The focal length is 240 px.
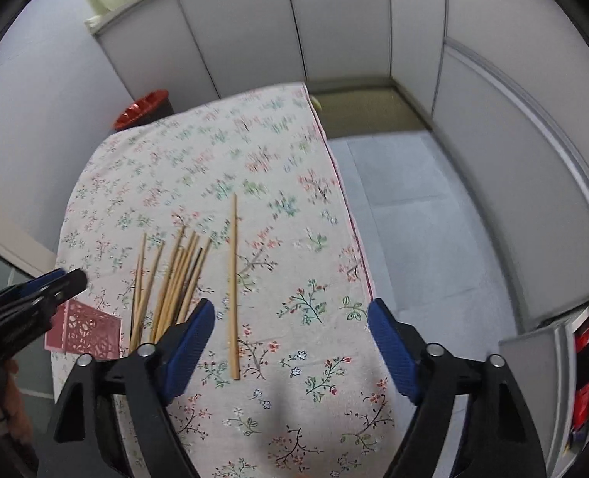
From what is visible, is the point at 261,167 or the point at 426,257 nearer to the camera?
the point at 261,167

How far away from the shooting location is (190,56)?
0.696 meters

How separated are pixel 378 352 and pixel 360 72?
1114mm

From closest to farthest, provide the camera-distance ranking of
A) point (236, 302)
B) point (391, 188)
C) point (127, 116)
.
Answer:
point (236, 302)
point (391, 188)
point (127, 116)

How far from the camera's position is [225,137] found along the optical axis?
396 mm

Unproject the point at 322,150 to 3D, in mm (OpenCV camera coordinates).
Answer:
(43, -133, 338)

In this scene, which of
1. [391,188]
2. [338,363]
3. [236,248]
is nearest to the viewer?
[338,363]

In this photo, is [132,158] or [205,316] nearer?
[205,316]

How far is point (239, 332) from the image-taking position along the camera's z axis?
0.234m

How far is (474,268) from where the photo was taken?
50.4 centimetres

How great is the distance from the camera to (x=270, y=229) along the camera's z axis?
29.0 cm

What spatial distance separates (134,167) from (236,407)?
1.640 feet

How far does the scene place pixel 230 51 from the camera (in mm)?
720

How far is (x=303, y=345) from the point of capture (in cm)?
21.7

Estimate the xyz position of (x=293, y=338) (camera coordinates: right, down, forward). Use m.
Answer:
(-0.001, 0.099, 0.222)

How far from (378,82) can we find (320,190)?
38.60 inches

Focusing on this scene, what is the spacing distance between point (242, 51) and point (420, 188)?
33.67 inches

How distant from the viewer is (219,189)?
340 millimetres

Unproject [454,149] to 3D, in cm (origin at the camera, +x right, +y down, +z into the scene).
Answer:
(52.0, -29.1, 60.4)

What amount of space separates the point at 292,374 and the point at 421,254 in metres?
0.492

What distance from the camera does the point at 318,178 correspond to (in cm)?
31.4

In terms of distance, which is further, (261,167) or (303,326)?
(261,167)

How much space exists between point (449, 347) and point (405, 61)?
3.319 ft
